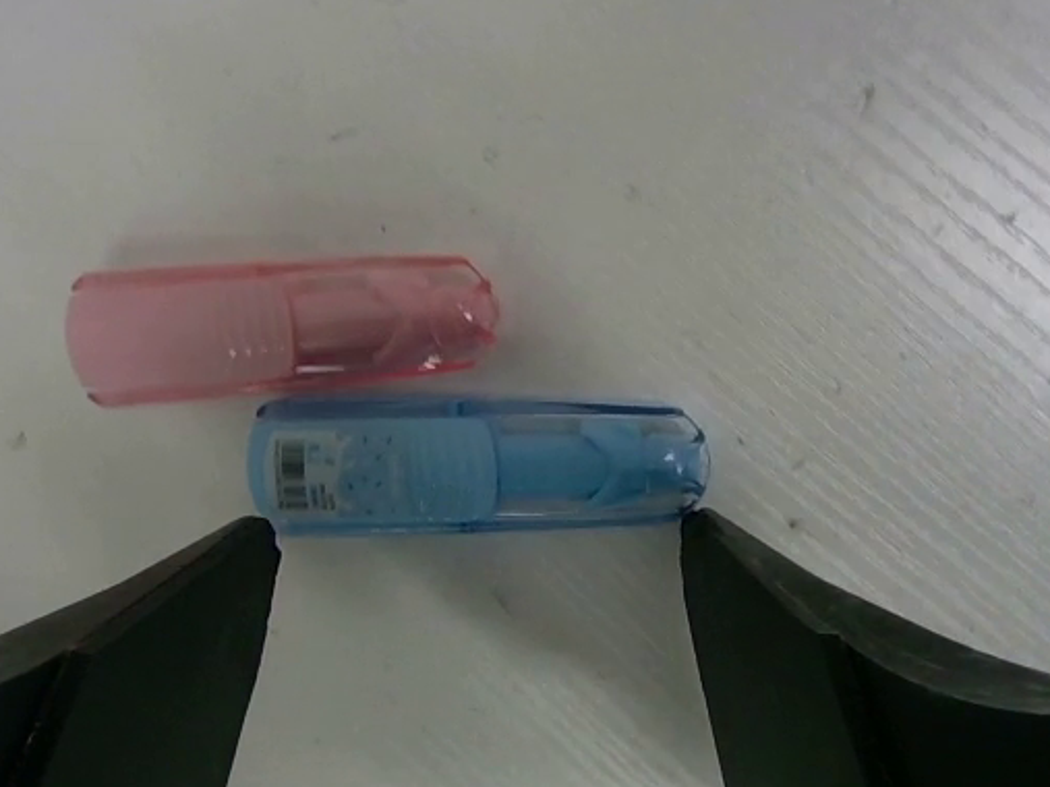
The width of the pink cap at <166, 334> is 2.3 cm.
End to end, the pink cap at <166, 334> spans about 8.4 cm.
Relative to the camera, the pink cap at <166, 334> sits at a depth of 15.2 cm.
